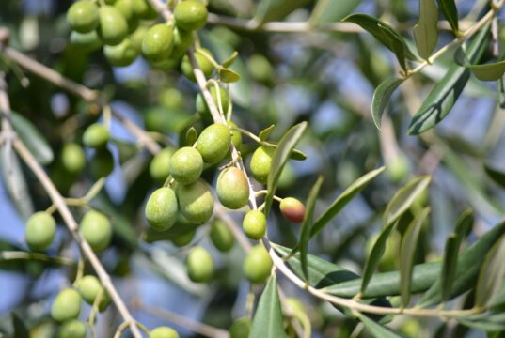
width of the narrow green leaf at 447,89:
11 millimetres
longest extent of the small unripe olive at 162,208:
18 millimetres
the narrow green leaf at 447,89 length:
60 millimetres
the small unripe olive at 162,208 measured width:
13 millimetres
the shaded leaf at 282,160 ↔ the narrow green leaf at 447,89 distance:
110 millimetres
